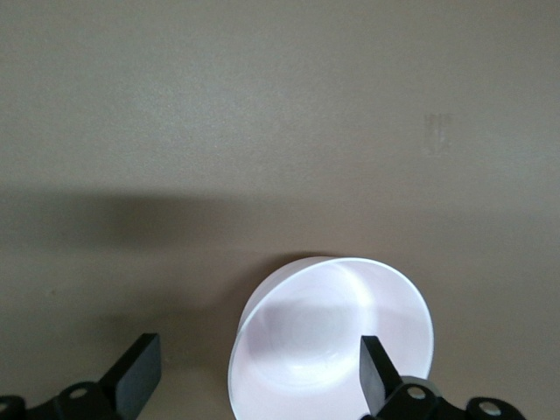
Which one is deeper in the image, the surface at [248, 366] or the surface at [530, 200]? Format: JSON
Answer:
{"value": "surface at [530, 200]"}
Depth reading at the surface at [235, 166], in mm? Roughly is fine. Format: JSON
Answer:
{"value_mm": 194}
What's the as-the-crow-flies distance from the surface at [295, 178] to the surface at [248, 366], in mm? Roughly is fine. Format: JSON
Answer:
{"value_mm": 117}
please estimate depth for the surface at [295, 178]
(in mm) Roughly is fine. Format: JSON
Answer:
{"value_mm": 204}
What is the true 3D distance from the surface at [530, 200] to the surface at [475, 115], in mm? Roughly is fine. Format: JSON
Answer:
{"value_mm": 85}
